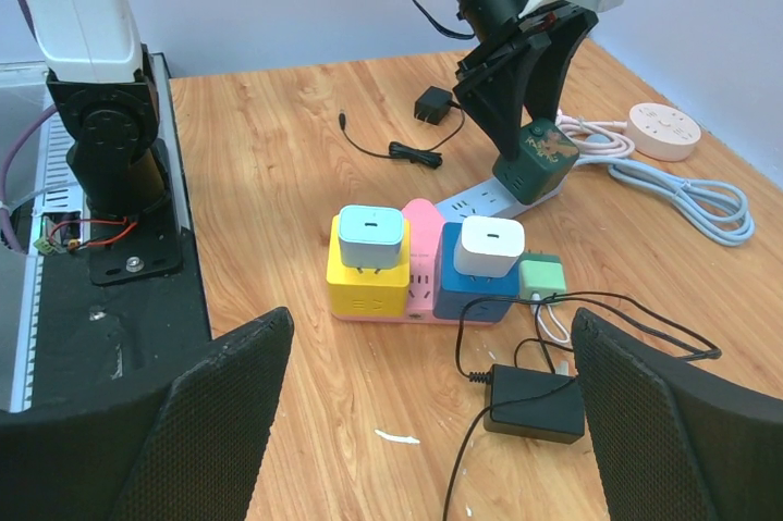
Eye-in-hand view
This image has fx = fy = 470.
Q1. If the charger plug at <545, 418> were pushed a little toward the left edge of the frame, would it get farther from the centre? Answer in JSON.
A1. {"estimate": "no"}

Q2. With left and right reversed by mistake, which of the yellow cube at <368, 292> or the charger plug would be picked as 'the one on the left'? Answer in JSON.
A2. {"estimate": "the charger plug"}

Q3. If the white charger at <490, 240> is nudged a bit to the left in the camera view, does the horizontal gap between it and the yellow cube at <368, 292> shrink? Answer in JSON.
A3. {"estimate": "yes"}

